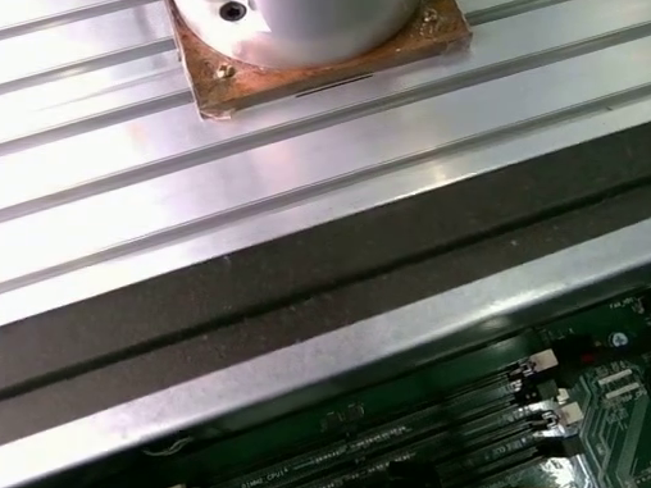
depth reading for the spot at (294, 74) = 27 cm
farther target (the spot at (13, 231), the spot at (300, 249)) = The spot at (13, 231)
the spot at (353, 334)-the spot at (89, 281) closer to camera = The spot at (353, 334)
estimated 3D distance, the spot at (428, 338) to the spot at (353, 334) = 1 cm
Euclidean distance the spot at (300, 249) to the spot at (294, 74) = 23 cm
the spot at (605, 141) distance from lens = 7 cm
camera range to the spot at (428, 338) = 6 cm
